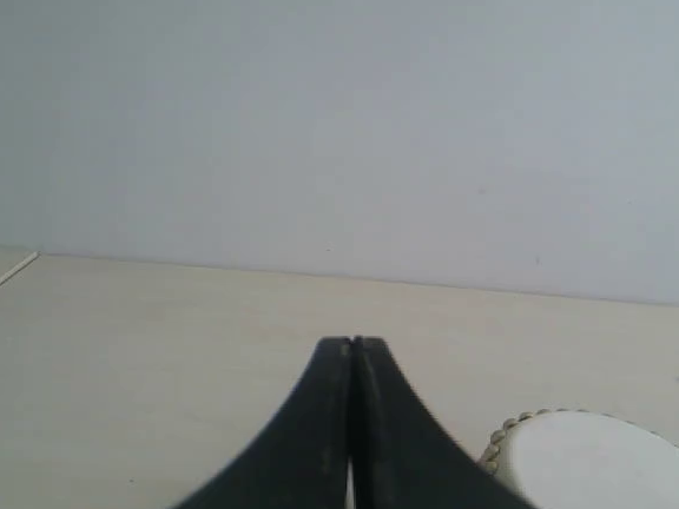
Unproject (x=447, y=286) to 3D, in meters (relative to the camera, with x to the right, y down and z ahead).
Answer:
(0.133, 0.040, 0.716)

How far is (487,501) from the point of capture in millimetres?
66

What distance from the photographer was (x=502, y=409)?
0.499 m

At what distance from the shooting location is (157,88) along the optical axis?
617 mm

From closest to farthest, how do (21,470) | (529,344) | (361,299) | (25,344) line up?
(21,470), (25,344), (529,344), (361,299)

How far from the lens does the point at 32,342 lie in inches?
21.55

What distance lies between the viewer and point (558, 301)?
70.4 centimetres

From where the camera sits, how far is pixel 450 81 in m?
0.596

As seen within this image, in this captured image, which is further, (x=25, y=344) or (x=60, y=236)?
(x=60, y=236)

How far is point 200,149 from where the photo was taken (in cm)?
64.7

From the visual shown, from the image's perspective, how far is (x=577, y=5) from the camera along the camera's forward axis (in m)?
0.555

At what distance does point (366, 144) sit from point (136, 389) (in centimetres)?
33.6

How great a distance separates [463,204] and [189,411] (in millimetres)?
371

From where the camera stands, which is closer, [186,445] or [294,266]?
[186,445]

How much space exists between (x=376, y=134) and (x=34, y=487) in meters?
0.437

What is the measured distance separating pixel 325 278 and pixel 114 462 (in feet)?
1.139

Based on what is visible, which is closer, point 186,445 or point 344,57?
point 186,445

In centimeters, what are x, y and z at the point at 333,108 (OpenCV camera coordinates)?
(-0.7, -15.7, 61.7)

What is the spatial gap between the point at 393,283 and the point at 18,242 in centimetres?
45.7

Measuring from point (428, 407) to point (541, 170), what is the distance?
302mm

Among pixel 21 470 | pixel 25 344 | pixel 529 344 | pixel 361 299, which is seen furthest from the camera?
pixel 361 299

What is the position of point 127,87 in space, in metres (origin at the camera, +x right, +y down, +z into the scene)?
(-0.225, -0.178, 0.618)

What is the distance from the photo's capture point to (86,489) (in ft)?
1.291
